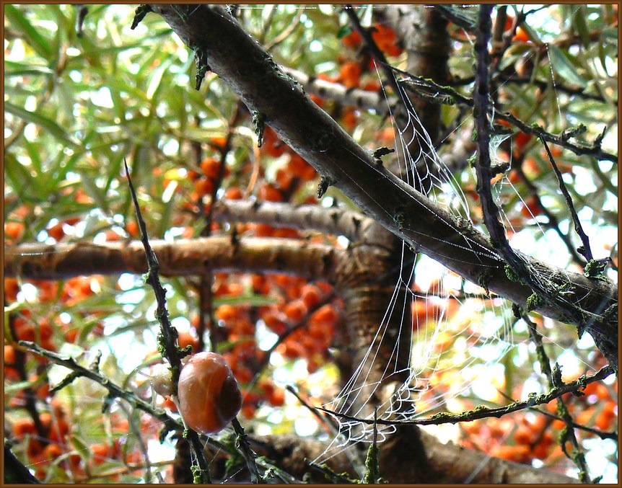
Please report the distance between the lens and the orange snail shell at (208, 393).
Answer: 20.6 centimetres
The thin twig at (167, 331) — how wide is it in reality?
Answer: 0.3 centimetres
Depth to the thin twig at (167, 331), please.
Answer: 20.7 centimetres
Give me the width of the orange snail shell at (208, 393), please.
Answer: 1.4 centimetres
